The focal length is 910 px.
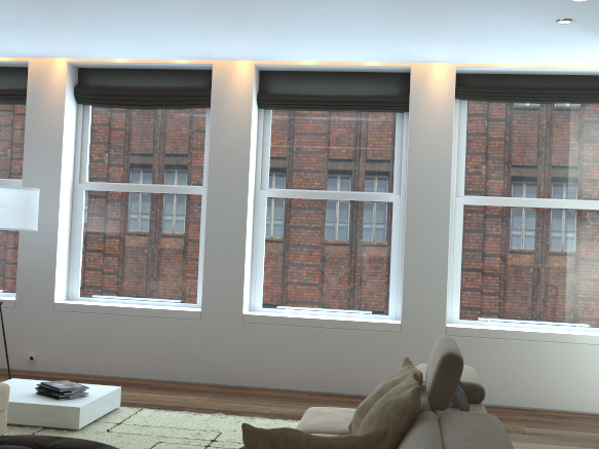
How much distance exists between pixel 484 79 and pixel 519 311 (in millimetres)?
2159

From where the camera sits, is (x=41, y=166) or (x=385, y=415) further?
(x=41, y=166)

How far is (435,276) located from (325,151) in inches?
62.9

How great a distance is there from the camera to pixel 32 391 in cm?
665

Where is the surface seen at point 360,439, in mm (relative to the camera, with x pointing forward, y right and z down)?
(3197, 209, 744)

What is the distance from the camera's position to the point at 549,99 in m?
8.37

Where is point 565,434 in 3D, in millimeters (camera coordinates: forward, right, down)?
(7124, 2030, 1600)

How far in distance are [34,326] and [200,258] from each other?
1723mm

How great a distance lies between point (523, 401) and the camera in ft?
26.6

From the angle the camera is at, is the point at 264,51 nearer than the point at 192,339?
Yes

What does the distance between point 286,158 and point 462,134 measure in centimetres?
168

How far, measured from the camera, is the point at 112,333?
8.58 m

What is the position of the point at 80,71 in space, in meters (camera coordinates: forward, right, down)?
(8.96, -2.18, -1.53)

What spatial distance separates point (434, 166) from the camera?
27.1ft

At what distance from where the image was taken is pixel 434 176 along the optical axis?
824 centimetres

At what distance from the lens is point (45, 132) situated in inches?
343

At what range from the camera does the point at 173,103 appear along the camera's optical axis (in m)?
8.79

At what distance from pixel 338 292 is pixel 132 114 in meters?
2.69

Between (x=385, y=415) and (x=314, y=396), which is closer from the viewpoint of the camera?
(x=385, y=415)

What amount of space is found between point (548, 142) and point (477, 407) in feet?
14.3

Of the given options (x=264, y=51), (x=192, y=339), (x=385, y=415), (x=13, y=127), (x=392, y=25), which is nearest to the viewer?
(x=385, y=415)

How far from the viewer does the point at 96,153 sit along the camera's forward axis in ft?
29.6

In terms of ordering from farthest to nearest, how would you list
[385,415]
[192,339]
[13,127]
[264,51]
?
[13,127] > [192,339] > [264,51] > [385,415]
